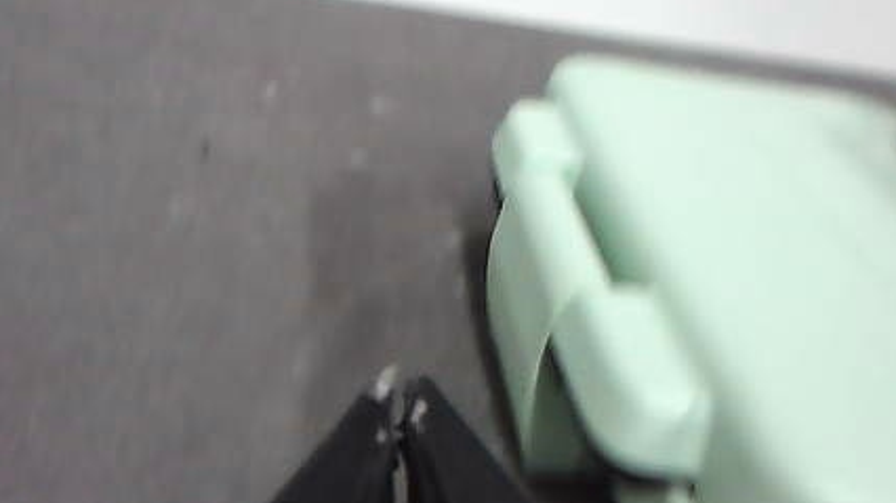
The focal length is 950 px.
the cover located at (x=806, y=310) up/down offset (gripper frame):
Down 5.6 cm.
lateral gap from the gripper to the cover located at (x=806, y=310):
Right 11.2 cm.
